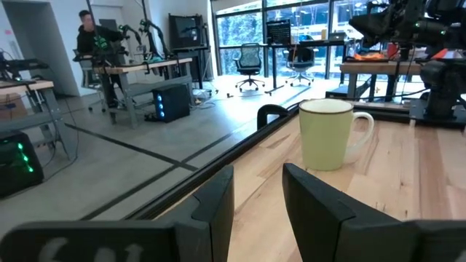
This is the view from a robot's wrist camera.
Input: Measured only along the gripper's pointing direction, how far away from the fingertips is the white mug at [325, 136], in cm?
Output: approximately 28.7 cm
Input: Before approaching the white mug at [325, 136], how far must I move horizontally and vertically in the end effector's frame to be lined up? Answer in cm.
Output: 14.6 cm right, then 8.9 cm down
